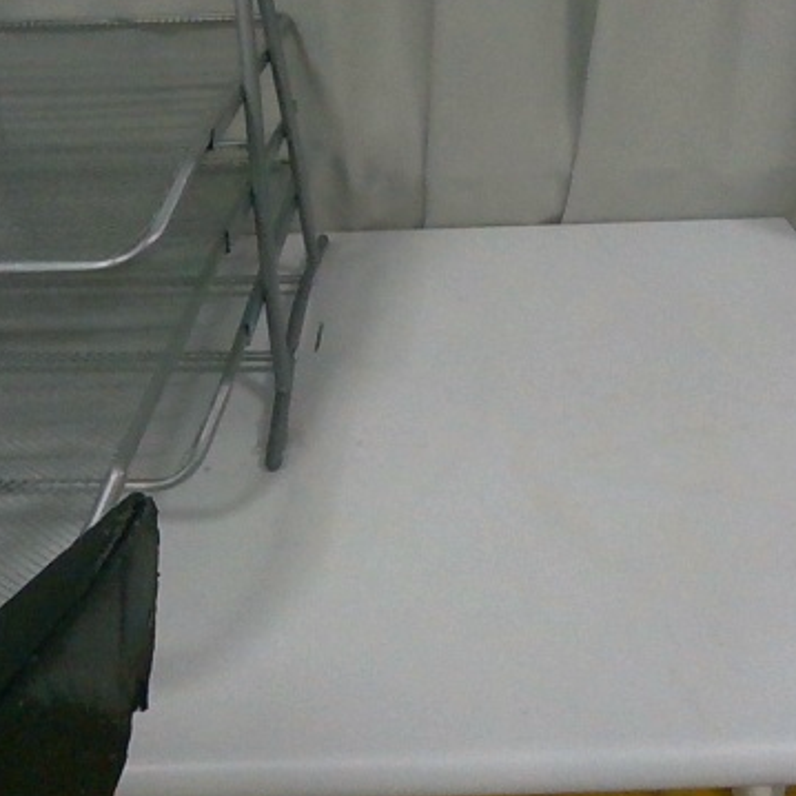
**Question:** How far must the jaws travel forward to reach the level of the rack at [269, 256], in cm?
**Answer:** 38.5 cm

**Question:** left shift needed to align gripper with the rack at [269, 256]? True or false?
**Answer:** true

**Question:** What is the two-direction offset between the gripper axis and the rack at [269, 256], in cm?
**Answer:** left: 9.4 cm, down: 16.8 cm

